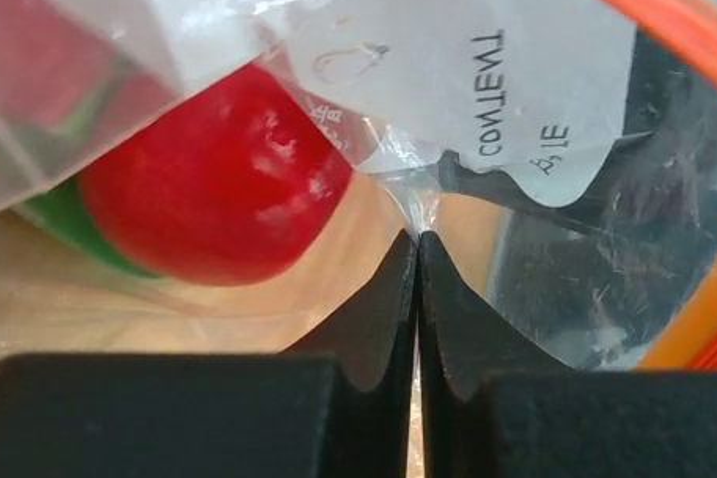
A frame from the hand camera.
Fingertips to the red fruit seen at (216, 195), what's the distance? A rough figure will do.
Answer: ~5 centimeters
